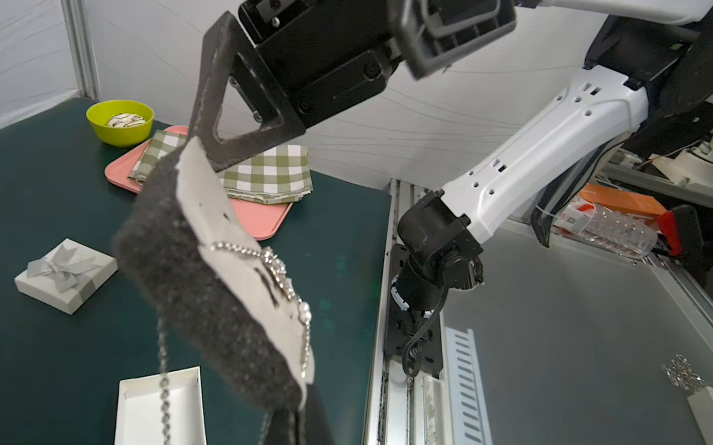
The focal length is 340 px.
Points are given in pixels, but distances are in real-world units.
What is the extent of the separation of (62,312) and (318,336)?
294 millimetres

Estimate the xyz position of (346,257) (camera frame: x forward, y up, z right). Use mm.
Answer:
(543, -50, -19)

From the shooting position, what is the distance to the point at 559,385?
483 millimetres

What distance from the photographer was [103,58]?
67.5cm

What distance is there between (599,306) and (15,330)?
0.801 m

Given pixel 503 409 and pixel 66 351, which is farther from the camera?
pixel 503 409

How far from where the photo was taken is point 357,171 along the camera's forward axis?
2.485 ft

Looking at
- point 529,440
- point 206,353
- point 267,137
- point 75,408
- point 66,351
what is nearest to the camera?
point 206,353

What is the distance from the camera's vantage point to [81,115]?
24.51 inches

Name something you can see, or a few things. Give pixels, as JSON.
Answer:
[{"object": "silver necklace", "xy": [273, 270]}]

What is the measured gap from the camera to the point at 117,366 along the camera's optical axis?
321mm

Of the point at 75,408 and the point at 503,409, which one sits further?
the point at 503,409

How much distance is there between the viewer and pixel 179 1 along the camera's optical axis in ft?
1.996

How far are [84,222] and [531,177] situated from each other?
572 mm

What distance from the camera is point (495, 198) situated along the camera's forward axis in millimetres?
403

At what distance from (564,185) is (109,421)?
73.9 centimetres

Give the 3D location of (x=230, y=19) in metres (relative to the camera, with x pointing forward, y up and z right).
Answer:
(0.143, 0.084, -0.055)

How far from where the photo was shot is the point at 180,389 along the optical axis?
0.321 m
